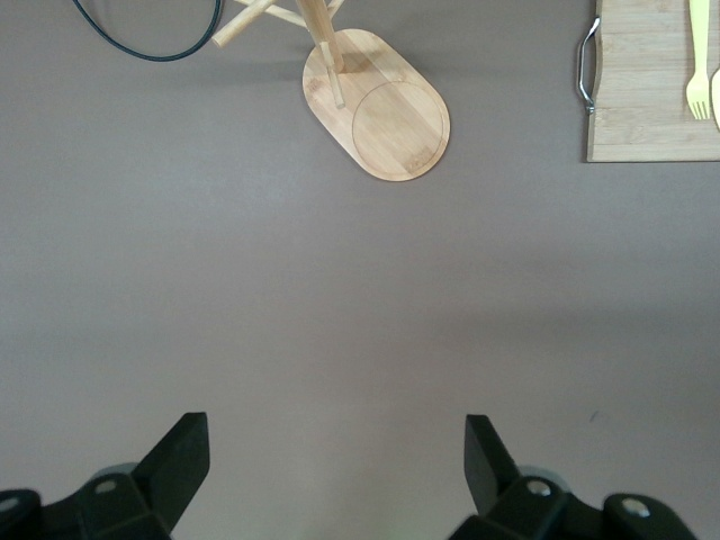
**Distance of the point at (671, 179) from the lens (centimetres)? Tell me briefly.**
In camera coordinates, the point at (671, 179) has a depth of 57.5 cm.

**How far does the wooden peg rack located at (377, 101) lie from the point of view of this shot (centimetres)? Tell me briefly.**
Measured from the camera, the wooden peg rack located at (377, 101) is 57.2 cm away.

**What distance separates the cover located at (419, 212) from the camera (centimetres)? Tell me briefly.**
I don't see the cover anywhere in the frame.

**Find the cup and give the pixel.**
I don't see the cup anywhere in the frame.

